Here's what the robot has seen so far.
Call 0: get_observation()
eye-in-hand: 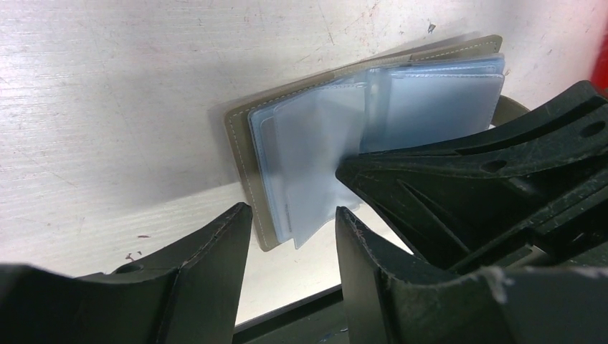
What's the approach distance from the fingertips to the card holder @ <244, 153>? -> around 2.6 centimeters
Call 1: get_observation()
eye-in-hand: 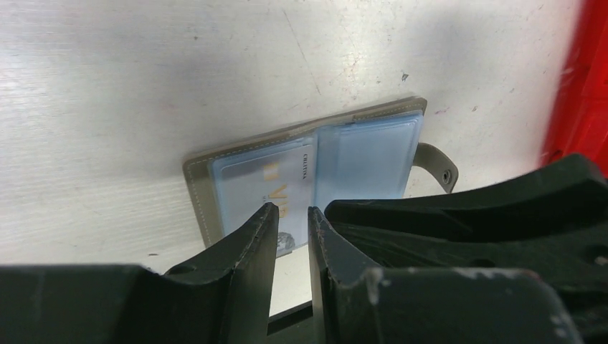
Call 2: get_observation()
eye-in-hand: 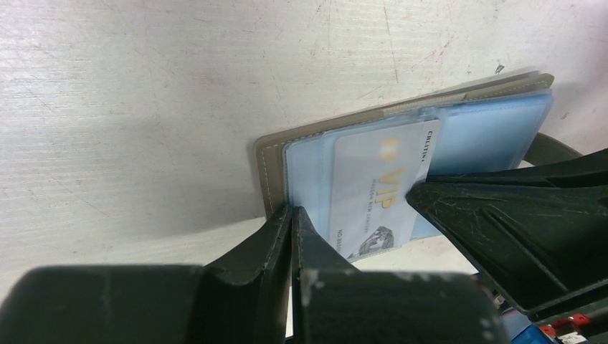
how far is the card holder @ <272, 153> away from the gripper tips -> around 3.4 centimeters
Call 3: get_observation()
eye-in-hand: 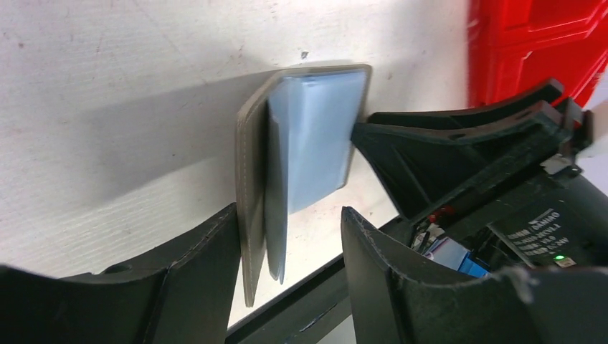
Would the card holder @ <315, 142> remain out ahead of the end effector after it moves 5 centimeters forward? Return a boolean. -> true
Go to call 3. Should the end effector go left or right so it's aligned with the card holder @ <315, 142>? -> right
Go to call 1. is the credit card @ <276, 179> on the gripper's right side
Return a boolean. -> false
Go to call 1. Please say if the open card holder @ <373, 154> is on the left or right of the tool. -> right
